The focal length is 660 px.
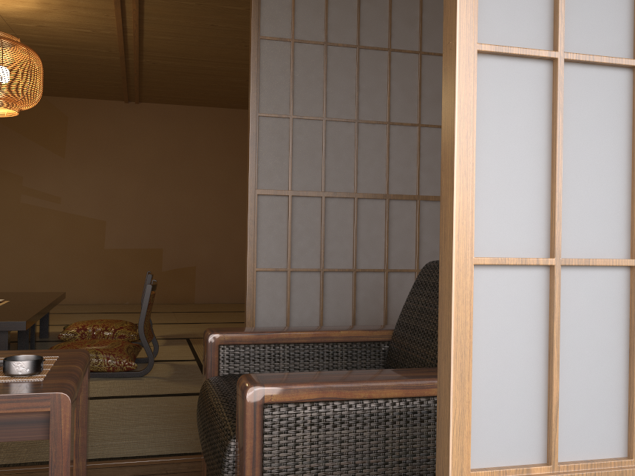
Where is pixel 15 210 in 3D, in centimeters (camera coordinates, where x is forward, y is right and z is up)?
(771, -358, 33)

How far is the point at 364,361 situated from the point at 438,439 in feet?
4.14

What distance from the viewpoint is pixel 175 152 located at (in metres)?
8.20

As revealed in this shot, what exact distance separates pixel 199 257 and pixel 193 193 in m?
0.82

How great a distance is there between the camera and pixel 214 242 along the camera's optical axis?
8.34m

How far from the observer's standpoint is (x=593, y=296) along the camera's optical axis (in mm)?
3581

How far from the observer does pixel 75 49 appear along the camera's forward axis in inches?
231

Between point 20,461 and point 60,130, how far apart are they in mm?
6218

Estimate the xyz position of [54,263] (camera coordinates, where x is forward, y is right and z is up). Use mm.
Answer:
(7825, -3161, -306)

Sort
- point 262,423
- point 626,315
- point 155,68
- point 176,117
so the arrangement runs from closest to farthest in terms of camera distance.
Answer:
point 262,423
point 626,315
point 155,68
point 176,117

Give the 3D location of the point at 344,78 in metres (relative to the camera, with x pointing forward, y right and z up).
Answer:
(3.48, 0.14, 0.85)

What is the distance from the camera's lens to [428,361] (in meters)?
1.83

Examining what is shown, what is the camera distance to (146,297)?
151 inches

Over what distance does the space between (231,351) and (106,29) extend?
4.10m

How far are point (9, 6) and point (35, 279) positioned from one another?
3.88 meters

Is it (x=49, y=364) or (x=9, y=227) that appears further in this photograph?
(x=9, y=227)

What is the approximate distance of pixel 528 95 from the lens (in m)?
3.55

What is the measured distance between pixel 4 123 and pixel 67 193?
1075 mm

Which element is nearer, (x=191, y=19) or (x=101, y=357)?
(x=101, y=357)

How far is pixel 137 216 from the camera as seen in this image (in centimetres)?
809

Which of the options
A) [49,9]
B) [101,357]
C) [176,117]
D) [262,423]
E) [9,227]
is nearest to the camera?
[262,423]

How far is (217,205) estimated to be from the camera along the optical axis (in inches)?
329

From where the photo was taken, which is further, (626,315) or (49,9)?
(49,9)
